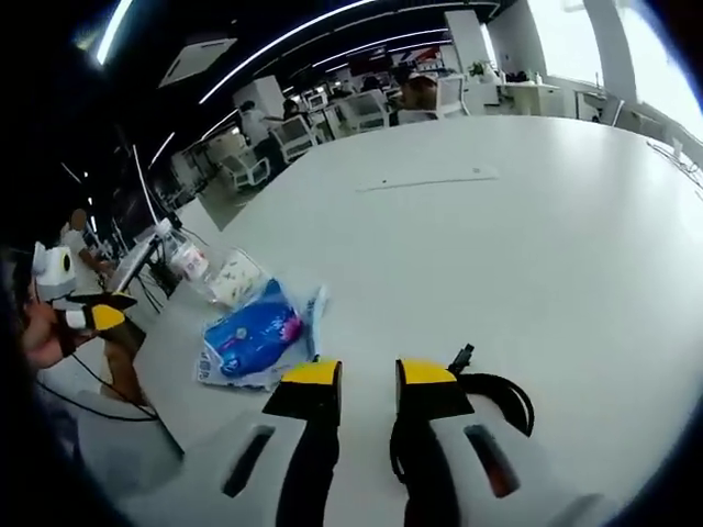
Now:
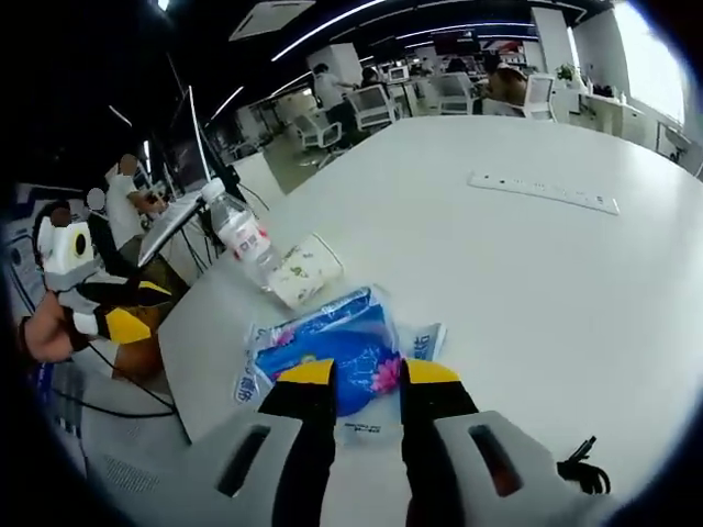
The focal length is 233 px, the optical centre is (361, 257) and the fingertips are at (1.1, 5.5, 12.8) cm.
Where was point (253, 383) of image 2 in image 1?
[209, 364]
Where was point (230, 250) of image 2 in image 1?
[180, 280]
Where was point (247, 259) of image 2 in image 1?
[194, 277]
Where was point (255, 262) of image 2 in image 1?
[200, 279]
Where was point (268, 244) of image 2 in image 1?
[207, 263]
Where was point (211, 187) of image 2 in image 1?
[160, 226]
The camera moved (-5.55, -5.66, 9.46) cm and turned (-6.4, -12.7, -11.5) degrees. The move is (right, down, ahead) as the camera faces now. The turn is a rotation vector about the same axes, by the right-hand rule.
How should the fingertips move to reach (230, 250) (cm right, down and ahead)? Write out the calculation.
Same point in image 1: (180, 280)
Lens distortion: too large to triangulate
Depth by eye: about 26.0 cm
Right of the camera: about -16.5 cm
Down from the camera: about -0.8 cm
Offset = (right, down, depth) - fingertips = (-16.5, -0.8, 26.0) - (1.1, 5.5, 12.8) = (-17.6, -6.3, 13.2) cm
Between the fingers? no
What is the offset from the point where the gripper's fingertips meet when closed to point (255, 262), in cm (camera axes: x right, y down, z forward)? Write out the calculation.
Same point in image 1: (200, 279)
Lens distortion: too large to triangulate
Depth by eye: about 27.9 cm
Right of the camera: about -13.7 cm
Down from the camera: about 0.7 cm
Offset = (right, down, depth) - fingertips = (-13.7, 0.7, 27.9) - (1.1, 5.5, 12.8) = (-14.8, -4.8, 15.1) cm
Between the fingers? no
